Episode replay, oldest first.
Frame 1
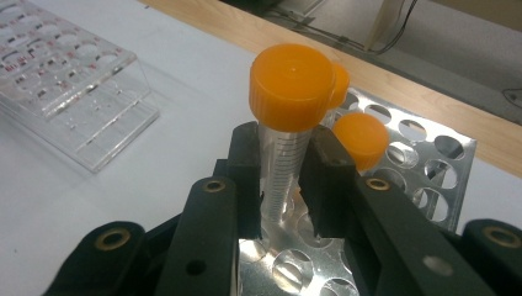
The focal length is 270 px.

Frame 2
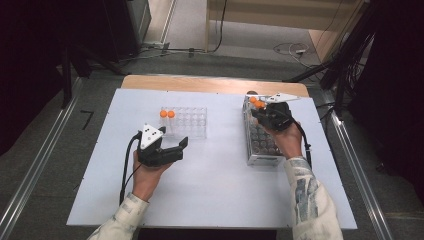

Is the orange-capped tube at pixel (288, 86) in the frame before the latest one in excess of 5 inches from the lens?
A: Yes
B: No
B: No
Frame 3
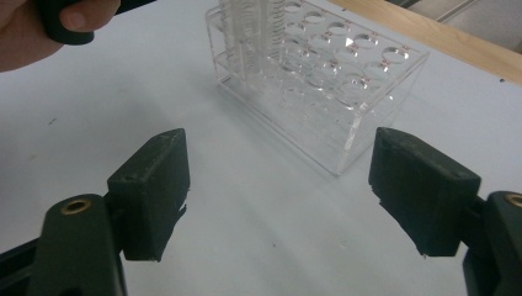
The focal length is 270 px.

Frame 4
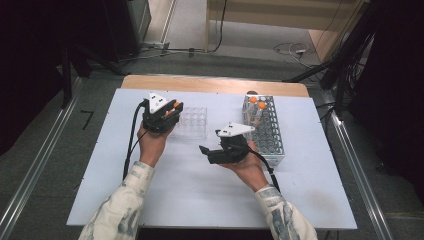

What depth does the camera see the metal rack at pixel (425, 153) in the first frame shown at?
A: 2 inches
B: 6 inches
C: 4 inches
B: 6 inches
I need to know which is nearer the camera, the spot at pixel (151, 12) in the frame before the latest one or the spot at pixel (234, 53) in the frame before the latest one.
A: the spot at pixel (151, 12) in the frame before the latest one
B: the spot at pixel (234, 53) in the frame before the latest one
B: the spot at pixel (234, 53) in the frame before the latest one
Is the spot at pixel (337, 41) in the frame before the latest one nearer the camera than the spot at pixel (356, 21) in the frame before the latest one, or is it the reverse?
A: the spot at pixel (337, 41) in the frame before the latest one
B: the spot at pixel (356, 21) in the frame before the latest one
A: the spot at pixel (337, 41) in the frame before the latest one
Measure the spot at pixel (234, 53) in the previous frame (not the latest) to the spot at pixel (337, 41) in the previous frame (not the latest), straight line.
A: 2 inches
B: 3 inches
B: 3 inches
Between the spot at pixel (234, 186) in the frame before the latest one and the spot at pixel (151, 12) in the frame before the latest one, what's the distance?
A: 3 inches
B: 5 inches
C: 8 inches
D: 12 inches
D: 12 inches
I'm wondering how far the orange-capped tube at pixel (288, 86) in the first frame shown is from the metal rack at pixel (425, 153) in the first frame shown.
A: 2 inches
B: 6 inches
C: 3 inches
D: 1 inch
B: 6 inches
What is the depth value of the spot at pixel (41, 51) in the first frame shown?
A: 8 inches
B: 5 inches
A: 8 inches
